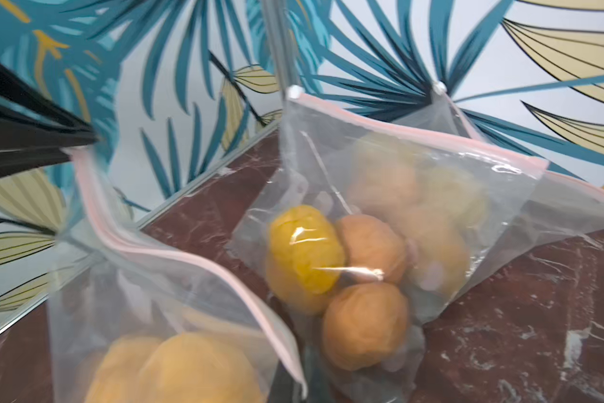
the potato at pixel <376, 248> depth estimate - 27.3 centimeters
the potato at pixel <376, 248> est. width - 5.2 centimeters
